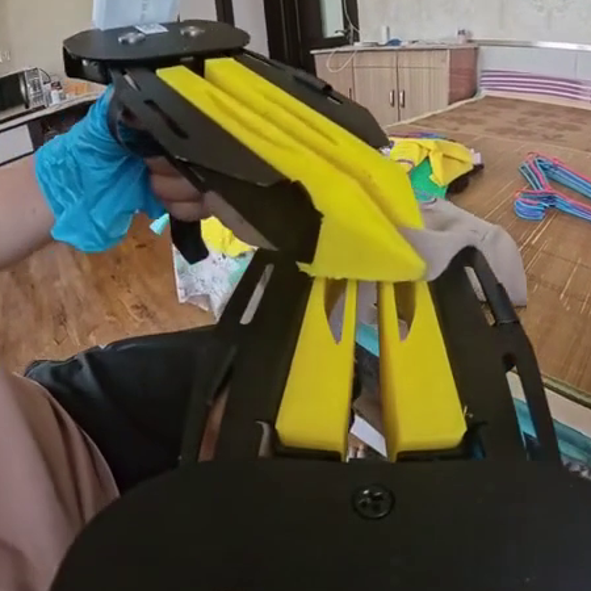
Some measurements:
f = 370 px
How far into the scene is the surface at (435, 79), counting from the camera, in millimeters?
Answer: The depth is 1866 millimeters.
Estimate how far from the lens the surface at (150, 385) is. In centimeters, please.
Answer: Close to 38.7 centimeters.
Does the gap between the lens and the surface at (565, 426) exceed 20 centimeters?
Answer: yes
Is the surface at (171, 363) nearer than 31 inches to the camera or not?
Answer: yes
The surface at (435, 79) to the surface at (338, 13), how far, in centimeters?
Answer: Estimated: 150.5 centimeters.
